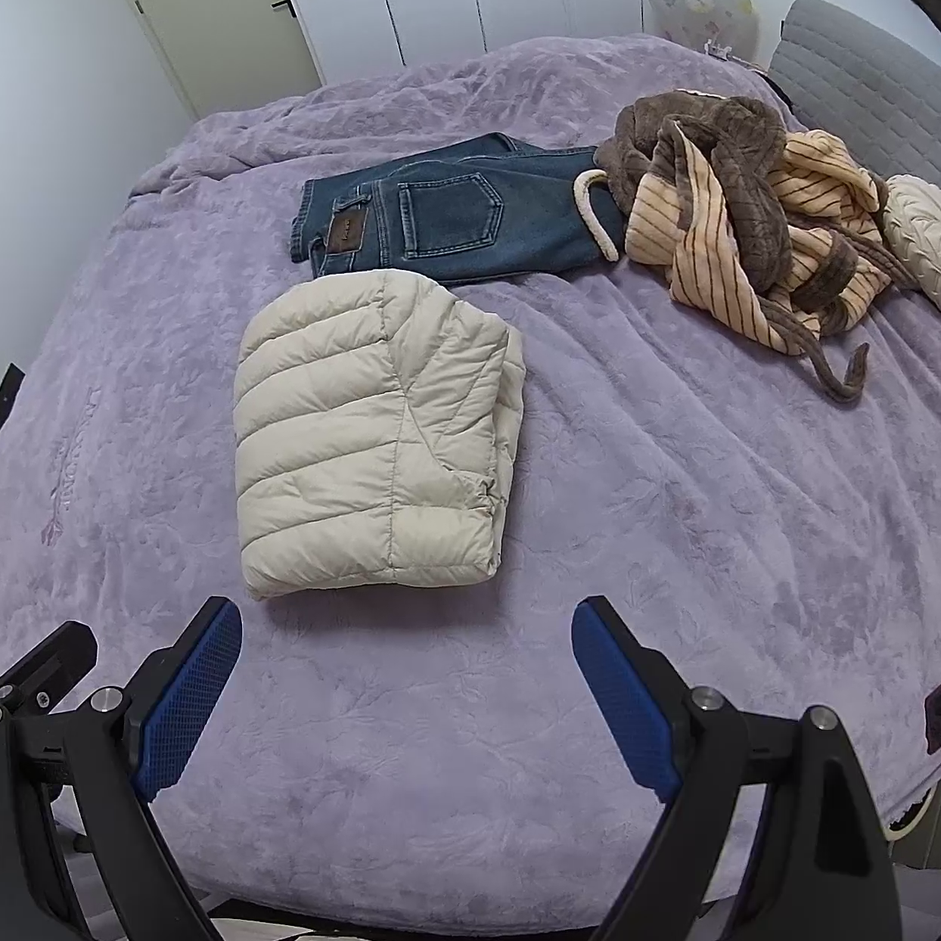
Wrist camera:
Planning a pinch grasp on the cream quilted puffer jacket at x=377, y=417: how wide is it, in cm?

24.3 cm

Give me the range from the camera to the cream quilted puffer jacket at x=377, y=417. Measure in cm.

35.5 cm

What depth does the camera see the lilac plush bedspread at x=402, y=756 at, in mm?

325 mm

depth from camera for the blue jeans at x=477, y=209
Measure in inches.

20.4 in

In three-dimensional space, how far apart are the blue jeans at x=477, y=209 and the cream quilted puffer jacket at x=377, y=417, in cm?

35.5 cm

